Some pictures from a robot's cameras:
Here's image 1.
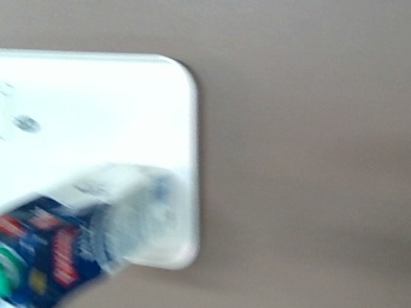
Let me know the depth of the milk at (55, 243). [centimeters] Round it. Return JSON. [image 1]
{"value_cm": 35}
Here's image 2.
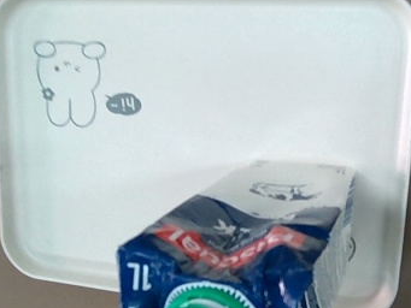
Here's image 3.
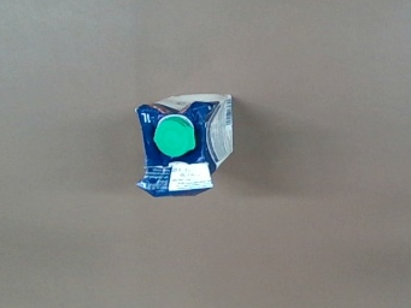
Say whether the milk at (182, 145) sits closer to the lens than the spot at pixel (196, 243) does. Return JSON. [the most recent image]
{"value": true}
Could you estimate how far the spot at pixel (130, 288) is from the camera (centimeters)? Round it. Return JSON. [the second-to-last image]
{"value_cm": 15}
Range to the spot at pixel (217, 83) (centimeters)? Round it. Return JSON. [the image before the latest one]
{"value_cm": 33}
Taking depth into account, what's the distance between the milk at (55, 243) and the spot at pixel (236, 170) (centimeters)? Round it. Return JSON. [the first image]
{"value_cm": 18}
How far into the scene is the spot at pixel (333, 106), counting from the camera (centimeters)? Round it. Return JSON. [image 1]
{"value_cm": 41}
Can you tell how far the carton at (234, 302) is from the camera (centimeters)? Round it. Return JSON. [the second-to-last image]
{"value_cm": 13}
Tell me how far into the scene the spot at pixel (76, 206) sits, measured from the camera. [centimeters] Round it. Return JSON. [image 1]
{"value_cm": 40}
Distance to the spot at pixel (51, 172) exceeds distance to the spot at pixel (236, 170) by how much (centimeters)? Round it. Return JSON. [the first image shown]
{"value_cm": 8}
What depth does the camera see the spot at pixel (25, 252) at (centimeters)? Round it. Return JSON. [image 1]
{"value_cm": 33}
